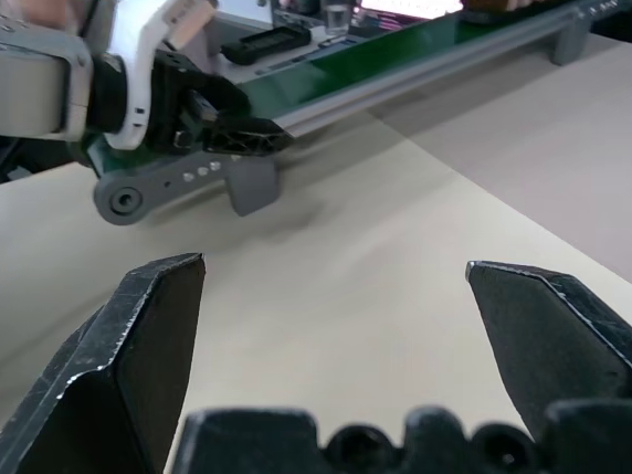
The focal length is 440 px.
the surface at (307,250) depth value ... 35 cm
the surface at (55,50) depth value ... 24 cm
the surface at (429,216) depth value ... 37 cm
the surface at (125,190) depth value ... 31 cm
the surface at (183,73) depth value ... 29 cm
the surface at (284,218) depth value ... 39 cm
